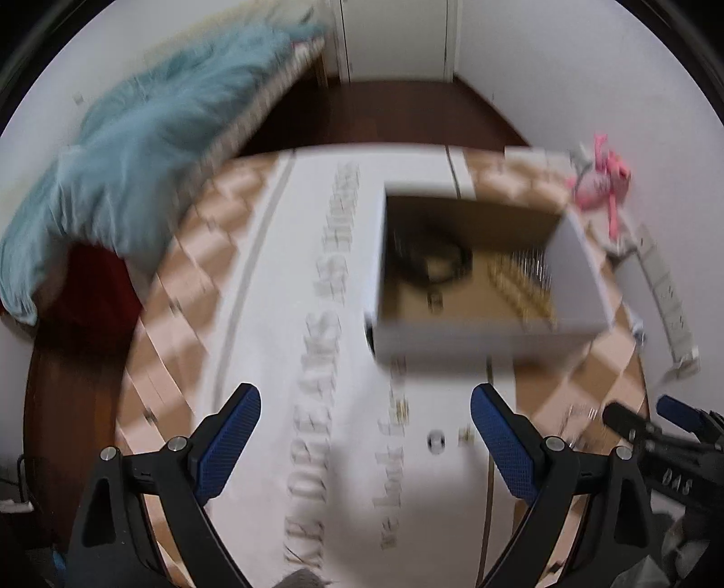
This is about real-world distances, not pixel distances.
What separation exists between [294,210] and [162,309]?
7.56 inches

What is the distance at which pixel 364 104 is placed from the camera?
1400 mm

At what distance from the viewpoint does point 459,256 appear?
252mm

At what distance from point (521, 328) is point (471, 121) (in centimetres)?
164.6

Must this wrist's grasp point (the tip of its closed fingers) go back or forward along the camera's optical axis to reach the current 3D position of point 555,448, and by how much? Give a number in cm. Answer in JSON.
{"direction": "back", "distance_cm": 6.8}

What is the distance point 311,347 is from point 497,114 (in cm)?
172.3

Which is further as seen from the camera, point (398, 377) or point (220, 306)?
point (220, 306)

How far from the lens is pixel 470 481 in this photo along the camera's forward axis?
0.543 ft

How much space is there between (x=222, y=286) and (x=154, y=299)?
0.10 metres

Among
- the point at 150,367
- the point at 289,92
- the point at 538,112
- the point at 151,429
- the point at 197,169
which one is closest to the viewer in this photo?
the point at 151,429

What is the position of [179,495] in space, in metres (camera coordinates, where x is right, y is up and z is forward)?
(-0.045, -0.046, 0.045)

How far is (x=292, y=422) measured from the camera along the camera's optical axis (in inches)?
7.69

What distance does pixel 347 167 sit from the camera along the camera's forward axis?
337 millimetres

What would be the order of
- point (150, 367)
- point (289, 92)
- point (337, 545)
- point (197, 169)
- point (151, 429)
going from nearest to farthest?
1. point (337, 545)
2. point (151, 429)
3. point (150, 367)
4. point (197, 169)
5. point (289, 92)

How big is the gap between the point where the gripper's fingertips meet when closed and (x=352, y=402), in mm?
80

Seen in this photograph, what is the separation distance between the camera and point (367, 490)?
169 mm

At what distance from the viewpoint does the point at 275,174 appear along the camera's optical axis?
34.3 cm

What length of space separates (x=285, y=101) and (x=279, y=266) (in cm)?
200.3

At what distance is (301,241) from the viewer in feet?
0.91

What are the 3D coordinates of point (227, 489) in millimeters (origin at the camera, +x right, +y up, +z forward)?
(-110, -147, 168)

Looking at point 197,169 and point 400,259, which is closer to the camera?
point 400,259

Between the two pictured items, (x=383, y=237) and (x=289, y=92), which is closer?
(x=383, y=237)

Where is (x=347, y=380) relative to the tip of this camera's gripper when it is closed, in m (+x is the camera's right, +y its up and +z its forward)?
(-0.012, -0.022, 0.079)

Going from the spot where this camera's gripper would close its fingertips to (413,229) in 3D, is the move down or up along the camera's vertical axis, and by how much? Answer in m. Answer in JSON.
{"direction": "up", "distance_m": 0.104}

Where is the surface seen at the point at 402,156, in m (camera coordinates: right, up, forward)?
(0.054, 0.211, 0.345)

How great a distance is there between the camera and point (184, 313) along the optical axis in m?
0.25
